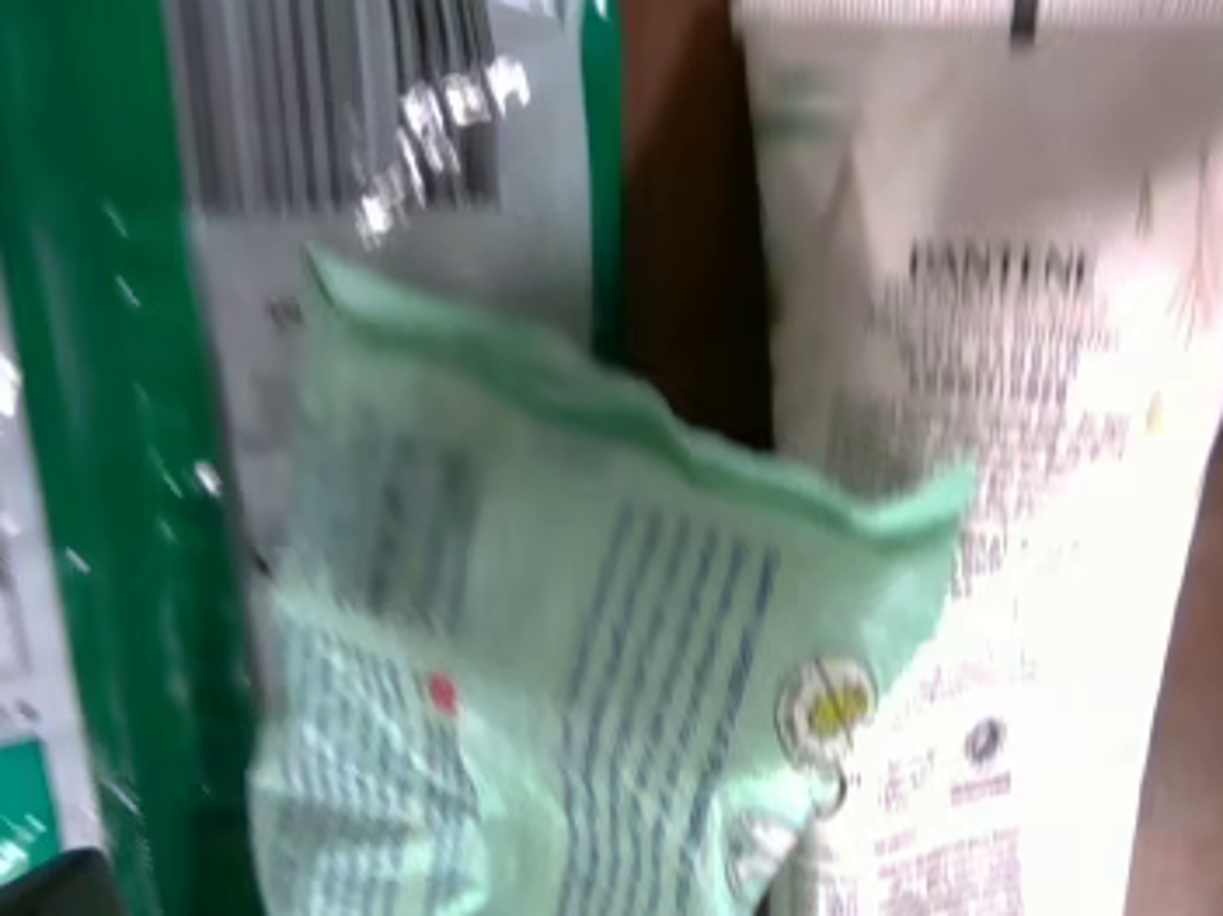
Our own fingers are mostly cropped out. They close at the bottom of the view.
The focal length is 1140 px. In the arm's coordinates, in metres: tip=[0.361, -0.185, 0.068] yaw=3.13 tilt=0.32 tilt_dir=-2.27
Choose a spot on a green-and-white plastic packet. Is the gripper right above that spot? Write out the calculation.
Green-and-white plastic packet: at (601, 604)
Going straight down, the gripper lands at: (629, 759)
Error right in the image: about -0.002 m
Error up in the image: about 0.017 m
Image right, in the arm's axes = (cos(yaw), sin(yaw)) = (cos(3.13), sin(3.13)) = (-1.000, 0.012)
Image up, in the arm's axes = (-sin(yaw), cos(yaw)) = (-0.012, -1.000)
Move = error right * image right + error up * image up = -0.002 * (-1.000, 0.012) + 0.017 * (-0.012, -1.000) = (0.002, -0.017) m
New position = tip + move = (0.361, -0.185) + (0.002, -0.017) = (0.363, -0.202) m
Distance to move = sqrt(0.002^2 + (-0.017)^2) = 0.017 m
Lined up (within 0.02 m)? 0.017 < 0.02, so yes
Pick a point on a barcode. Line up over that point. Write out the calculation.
Barcode: at (329, 19)
Going straight down, the gripper lands at: (629, 759)
Error right in the image: about -0.030 m
Error up in the image: about 0.081 m
Image right, in the arm's axes = (cos(yaw), sin(yaw)) = (cos(3.13), sin(3.13)) = (-1.000, 0.012)
Image up, in the arm's axes = (-sin(yaw), cos(yaw)) = (-0.012, -1.000)
Move = error right * image right + error up * image up = -0.030 * (-1.000, 0.012) + 0.081 * (-0.012, -1.000) = (0.029, -0.081) m
New position = tip + move = (0.361, -0.185) + (0.029, -0.081) = (0.390, -0.266) m
Distance to move = sqrt(0.029^2 + (-0.081)^2) = 0.086 m
Lined up already (within 0.02 m)? 0.086 >= 0.02, so no
